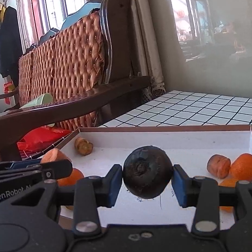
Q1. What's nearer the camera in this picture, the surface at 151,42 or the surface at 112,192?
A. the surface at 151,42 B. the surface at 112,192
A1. B

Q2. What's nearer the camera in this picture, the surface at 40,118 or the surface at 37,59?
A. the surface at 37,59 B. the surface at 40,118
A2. B

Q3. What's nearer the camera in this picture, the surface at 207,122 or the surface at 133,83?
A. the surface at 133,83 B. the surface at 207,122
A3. B

